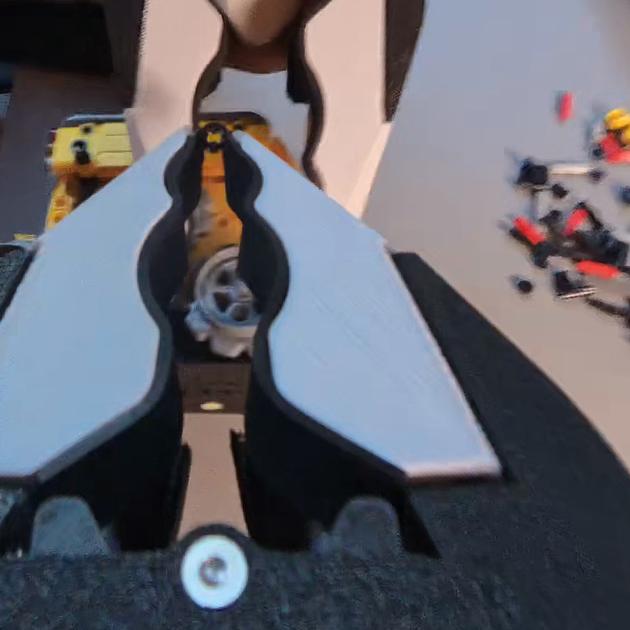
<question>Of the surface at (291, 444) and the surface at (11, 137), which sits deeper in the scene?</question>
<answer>the surface at (11, 137)</answer>
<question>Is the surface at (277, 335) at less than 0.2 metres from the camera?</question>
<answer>yes</answer>
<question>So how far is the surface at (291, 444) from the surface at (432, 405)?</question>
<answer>around 0.018 metres</answer>
